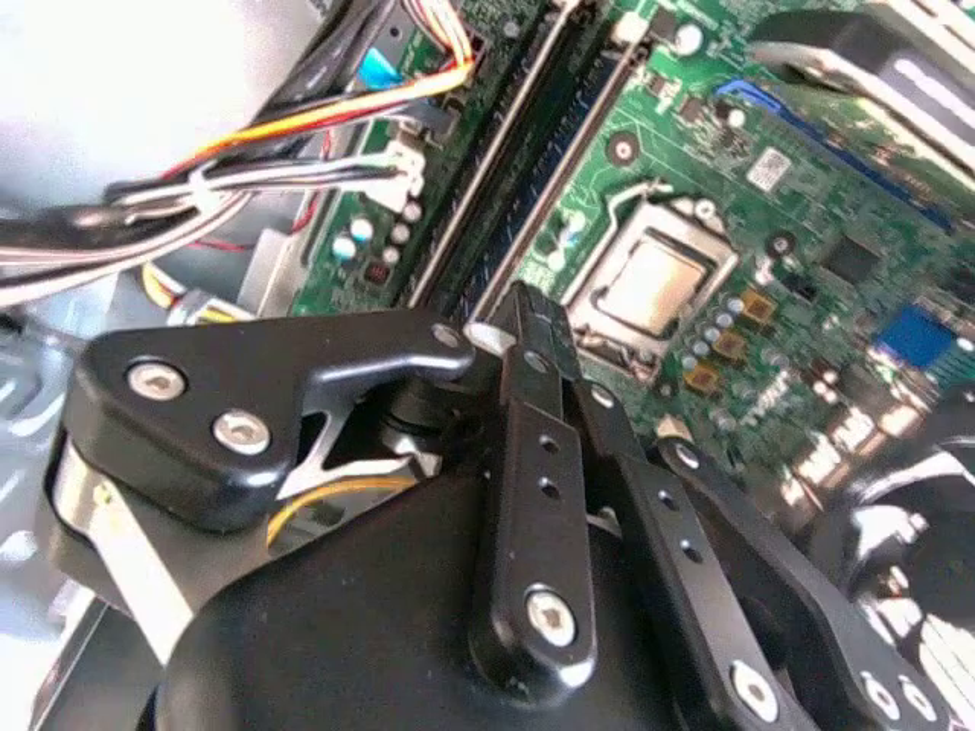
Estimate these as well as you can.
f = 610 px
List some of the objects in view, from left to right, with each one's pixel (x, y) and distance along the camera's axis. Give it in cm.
cable bundle: [139, 223]; 15.8 cm
cable bundle: [162, 290]; 19.9 cm
white cable connector: [393, 195]; 19.0 cm
green motherboard: [844, 282]; 24.2 cm

